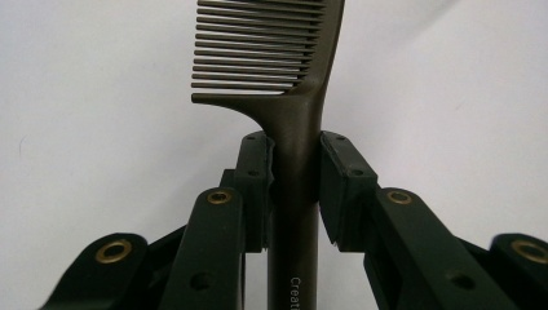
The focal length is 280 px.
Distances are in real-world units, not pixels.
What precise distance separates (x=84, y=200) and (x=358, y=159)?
0.163m

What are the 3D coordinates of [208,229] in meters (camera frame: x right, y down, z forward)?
(-0.015, 0.017, 0.063)

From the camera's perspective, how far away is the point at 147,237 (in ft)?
0.521

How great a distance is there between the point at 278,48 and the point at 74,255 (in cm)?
15.8

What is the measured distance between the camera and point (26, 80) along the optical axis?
195 mm

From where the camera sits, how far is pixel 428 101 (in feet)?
0.614

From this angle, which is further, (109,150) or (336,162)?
(109,150)

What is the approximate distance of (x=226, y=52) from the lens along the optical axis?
97 mm

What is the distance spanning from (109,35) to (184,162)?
0.120 metres

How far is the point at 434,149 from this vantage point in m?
0.176

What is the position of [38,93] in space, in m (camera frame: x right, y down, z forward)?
(-0.163, -0.043, 0.192)

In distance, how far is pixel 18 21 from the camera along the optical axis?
21.2 cm

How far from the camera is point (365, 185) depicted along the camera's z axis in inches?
3.08

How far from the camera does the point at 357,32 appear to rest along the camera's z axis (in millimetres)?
207

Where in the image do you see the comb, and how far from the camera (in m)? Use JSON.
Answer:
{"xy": [294, 122], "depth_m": 0.098}

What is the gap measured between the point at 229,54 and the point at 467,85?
17.6 centimetres

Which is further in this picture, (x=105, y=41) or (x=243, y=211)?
(x=105, y=41)
